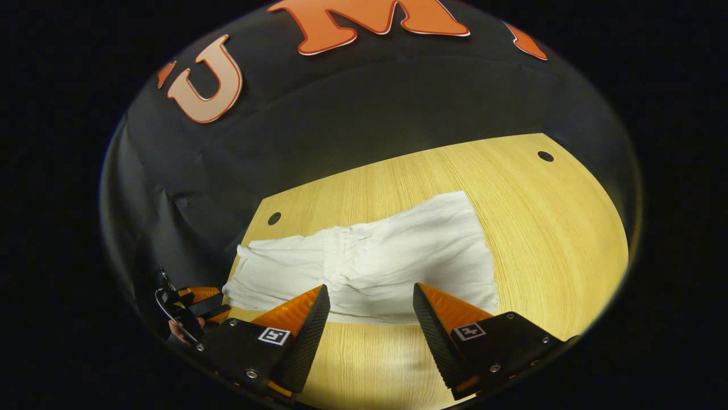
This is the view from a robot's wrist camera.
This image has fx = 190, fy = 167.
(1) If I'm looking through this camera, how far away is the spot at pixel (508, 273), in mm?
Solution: 202 millimetres, roughly.
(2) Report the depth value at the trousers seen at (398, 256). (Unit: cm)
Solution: Roughly 27.1 centimetres from the viewpoint.
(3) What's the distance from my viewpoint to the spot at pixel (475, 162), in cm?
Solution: Approximately 38.2 centimetres.
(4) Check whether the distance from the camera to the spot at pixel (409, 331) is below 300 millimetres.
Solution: Yes
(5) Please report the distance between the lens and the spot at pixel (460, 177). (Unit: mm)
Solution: 374 millimetres, roughly.
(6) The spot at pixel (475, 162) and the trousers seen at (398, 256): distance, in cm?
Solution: 33.0 centimetres or so.
